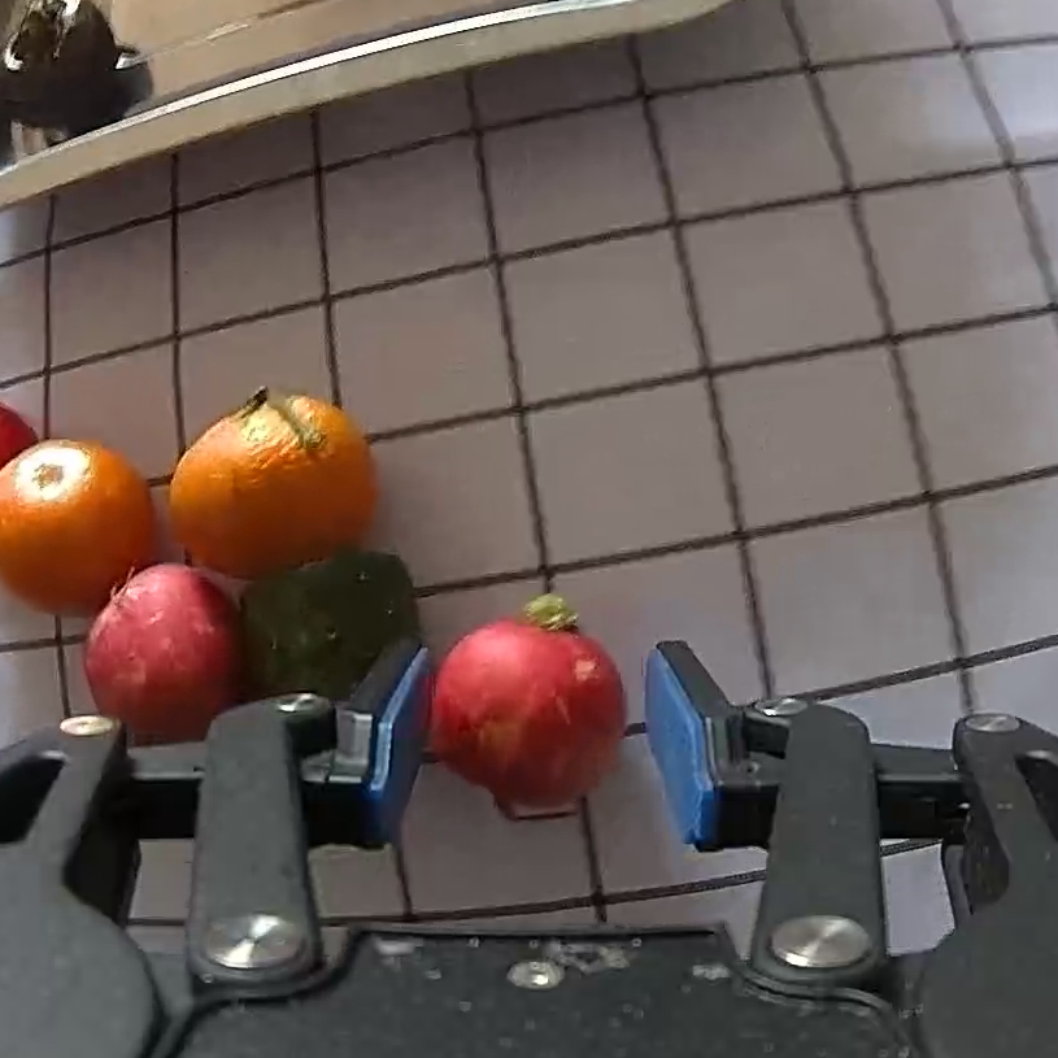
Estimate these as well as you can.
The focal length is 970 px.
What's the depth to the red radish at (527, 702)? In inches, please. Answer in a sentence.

The depth of the red radish at (527, 702) is 6.4 inches.

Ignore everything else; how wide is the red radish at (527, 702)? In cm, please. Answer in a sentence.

The real width of the red radish at (527, 702) is roughly 3.4 centimetres.

